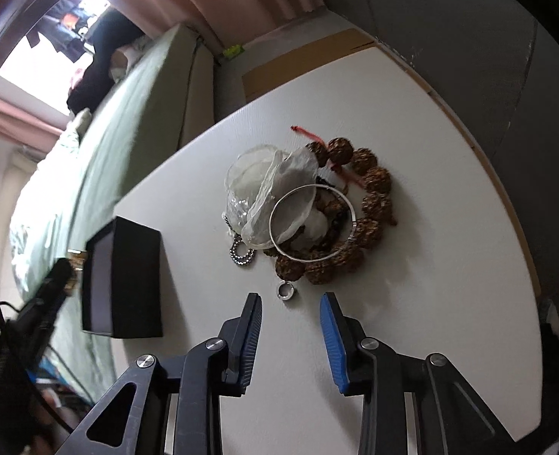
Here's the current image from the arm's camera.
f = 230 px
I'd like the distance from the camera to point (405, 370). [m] 0.057 meters
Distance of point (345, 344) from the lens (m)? 0.071 meters
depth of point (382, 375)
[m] 0.053 meters
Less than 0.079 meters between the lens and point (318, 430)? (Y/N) N
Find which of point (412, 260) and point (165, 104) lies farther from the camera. point (165, 104)
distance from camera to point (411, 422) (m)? 0.086 meters
